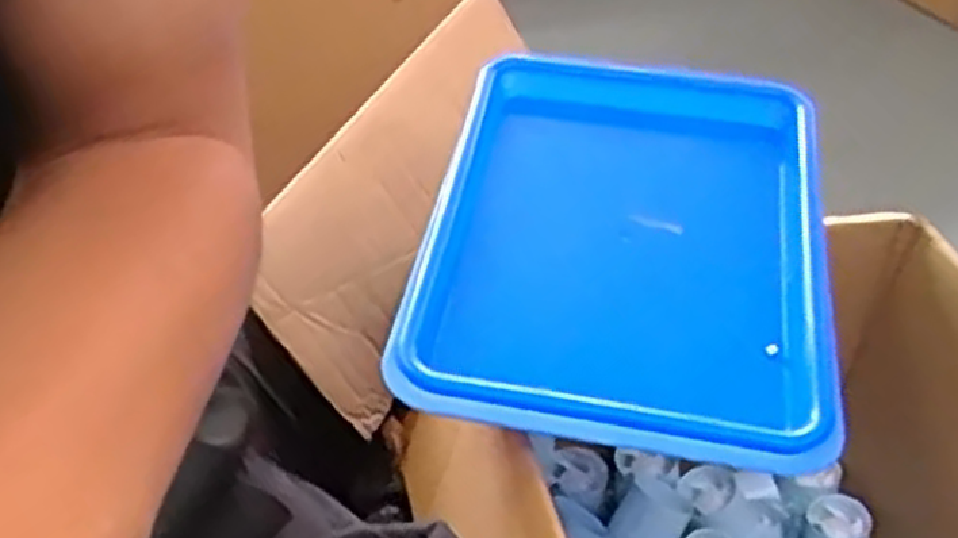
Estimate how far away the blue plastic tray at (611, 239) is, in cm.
72.0
